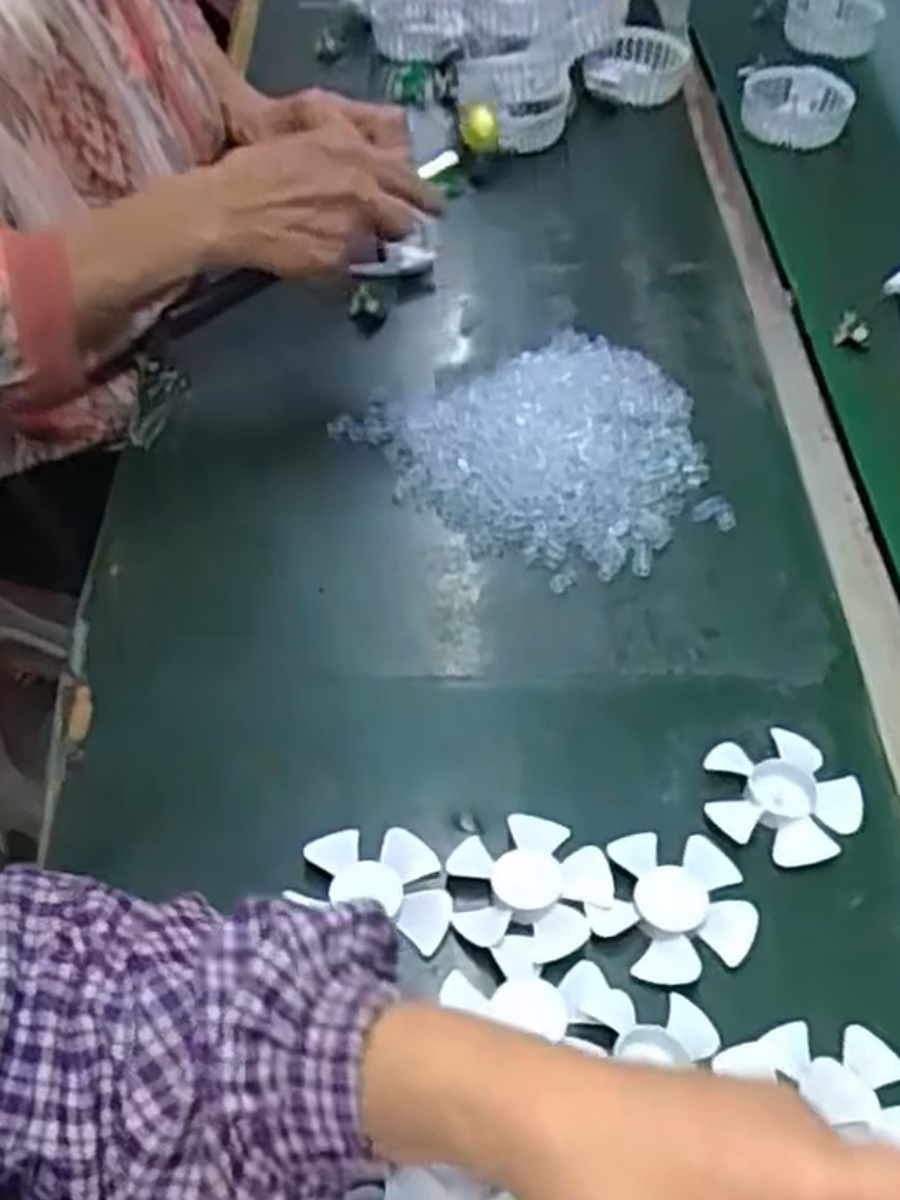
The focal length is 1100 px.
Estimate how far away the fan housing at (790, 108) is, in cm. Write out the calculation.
Edges: (739, 106), (855, 106)
Real size ≈ 10.5 cm
Size in the image = 855 - 739 = 116 px
Distance = focal length · real size / size in the image = 1100 · 10.5 / 116 = 99.6 cm
